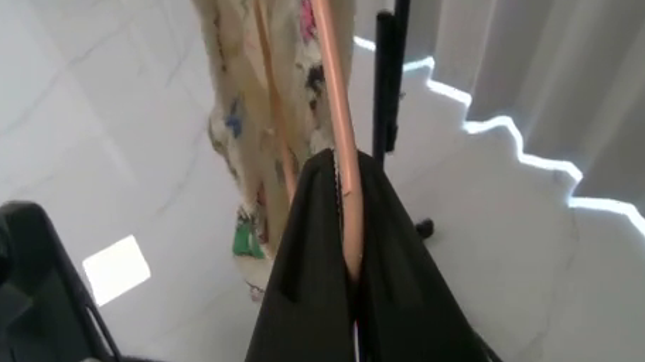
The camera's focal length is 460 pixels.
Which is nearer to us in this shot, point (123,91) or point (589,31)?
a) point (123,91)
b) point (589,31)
b)
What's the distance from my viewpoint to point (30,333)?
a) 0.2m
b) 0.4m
b)
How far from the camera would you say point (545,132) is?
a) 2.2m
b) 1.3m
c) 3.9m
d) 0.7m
b)
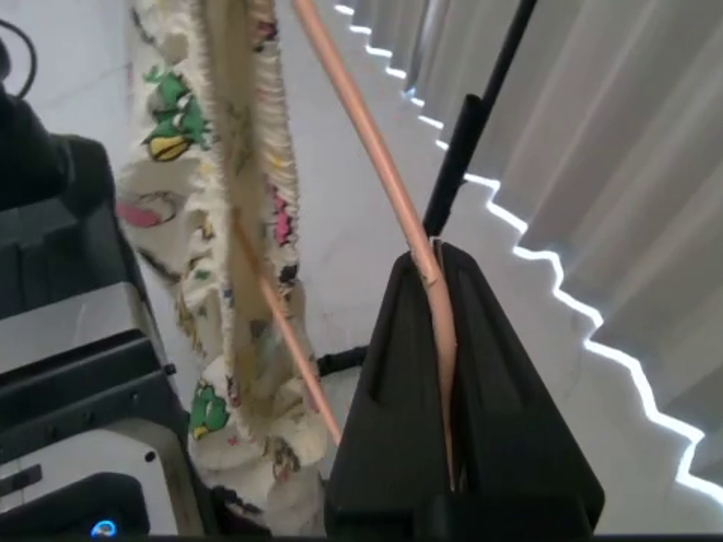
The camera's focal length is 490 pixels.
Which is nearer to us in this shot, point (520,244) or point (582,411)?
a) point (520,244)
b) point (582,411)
b)
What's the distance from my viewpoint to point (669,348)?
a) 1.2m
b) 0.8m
a)
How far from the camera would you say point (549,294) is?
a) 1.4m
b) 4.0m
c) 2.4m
a)
